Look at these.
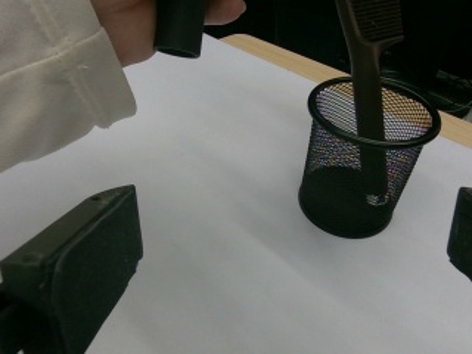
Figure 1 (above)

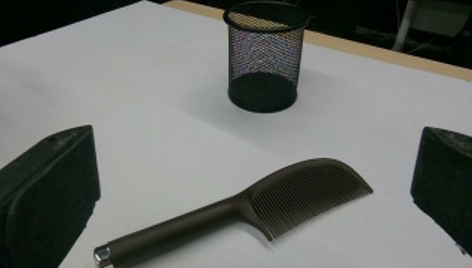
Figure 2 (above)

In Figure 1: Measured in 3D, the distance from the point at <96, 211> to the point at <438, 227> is 27.3 cm.
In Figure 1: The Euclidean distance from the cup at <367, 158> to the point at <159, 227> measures 16.8 cm.
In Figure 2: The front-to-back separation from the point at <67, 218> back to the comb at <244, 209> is 17.9 cm.
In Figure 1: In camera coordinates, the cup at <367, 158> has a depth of 19.5 cm.
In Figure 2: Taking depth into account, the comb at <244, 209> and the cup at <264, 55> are 15.3 cm apart.
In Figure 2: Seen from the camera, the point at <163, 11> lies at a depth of 62.0 cm.
